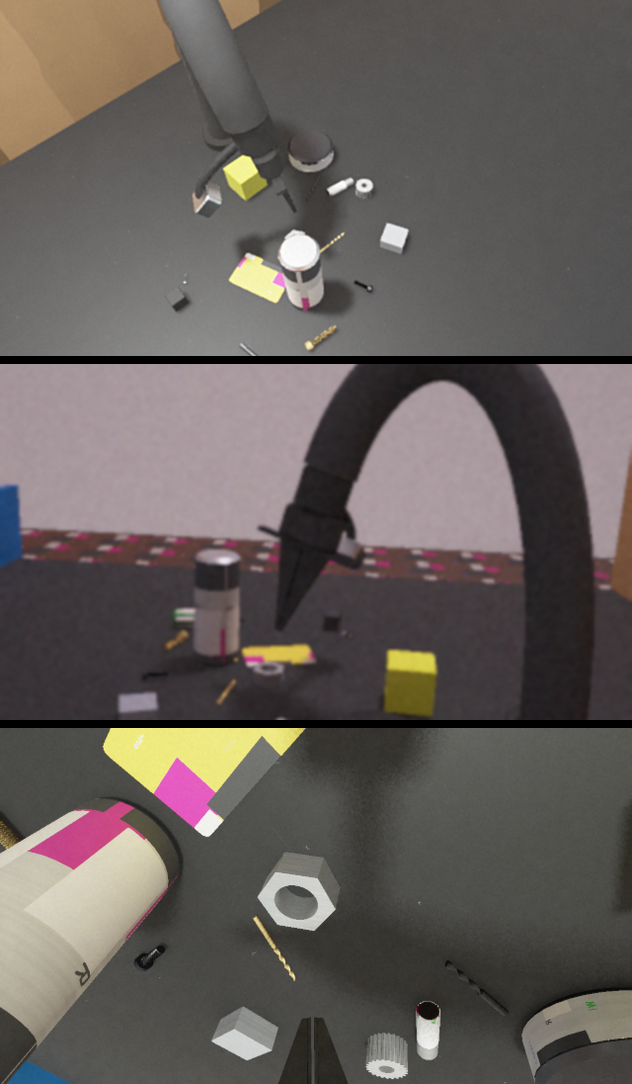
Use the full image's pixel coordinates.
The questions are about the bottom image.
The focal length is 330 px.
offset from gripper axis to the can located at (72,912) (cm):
left 8.1; up 3.7
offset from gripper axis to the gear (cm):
right 5.2; down 11.0
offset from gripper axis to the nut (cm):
left 1.0; up 1.3
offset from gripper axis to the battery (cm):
right 7.2; down 7.4
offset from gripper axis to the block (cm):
left 5.0; down 10.9
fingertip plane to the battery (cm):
5.8
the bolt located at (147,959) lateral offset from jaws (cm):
left 11.1
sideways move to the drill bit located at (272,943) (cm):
left 2.3
